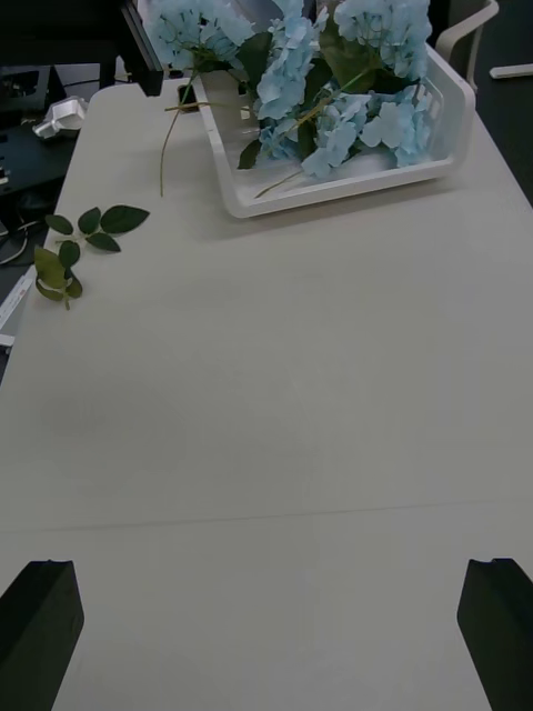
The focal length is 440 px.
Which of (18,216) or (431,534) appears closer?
(431,534)

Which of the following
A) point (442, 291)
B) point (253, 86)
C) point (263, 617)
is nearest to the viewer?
point (263, 617)

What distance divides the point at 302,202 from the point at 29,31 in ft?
1.359

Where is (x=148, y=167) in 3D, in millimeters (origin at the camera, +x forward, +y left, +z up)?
(749, 194, 328)

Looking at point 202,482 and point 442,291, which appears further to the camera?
point 442,291

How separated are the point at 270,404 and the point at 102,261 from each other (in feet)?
1.113

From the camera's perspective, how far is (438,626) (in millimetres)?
367

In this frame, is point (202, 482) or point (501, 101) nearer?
point (202, 482)

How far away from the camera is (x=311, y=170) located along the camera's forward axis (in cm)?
66.8

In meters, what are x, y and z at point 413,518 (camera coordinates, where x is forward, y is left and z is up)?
(0.415, -0.146, -0.154)

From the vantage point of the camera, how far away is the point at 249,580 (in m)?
0.396

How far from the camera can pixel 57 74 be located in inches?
91.82

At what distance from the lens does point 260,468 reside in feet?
1.482

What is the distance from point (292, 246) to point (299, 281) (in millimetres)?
69

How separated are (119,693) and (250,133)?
2.598ft

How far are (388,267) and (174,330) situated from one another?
0.968ft

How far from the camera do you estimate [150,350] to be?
542 mm

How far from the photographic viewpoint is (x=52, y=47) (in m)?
0.290

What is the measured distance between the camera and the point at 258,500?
0.434 m

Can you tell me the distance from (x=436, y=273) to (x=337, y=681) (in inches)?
18.42

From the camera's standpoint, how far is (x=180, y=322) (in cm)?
56.1

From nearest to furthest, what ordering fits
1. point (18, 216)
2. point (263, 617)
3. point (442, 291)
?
1. point (263, 617)
2. point (442, 291)
3. point (18, 216)

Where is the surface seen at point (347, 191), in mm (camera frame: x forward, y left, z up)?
(643, -127, 245)
